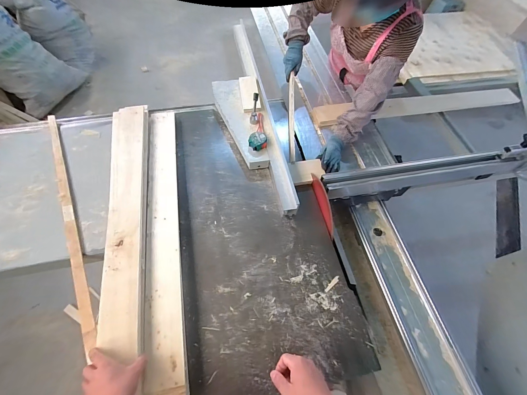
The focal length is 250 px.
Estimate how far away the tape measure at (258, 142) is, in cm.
89.9
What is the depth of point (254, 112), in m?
0.94
